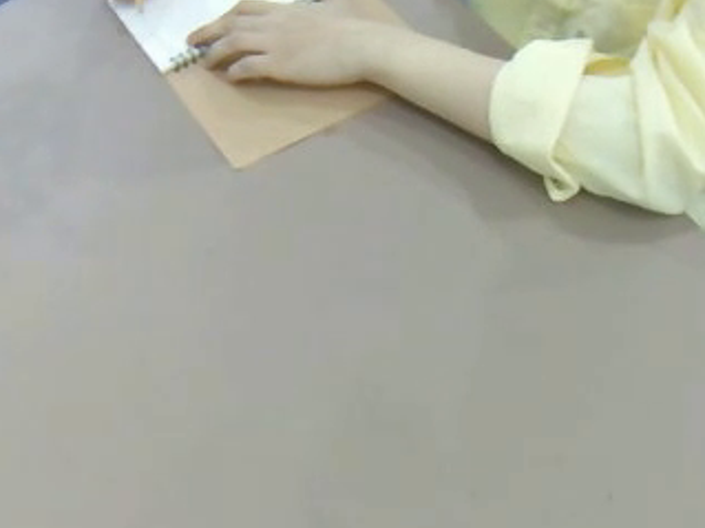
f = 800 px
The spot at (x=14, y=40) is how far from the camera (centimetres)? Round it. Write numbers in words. seventy-three centimetres
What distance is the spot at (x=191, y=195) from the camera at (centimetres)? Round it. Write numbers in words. sixty-one centimetres
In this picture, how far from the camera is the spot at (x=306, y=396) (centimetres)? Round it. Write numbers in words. fifty-two centimetres
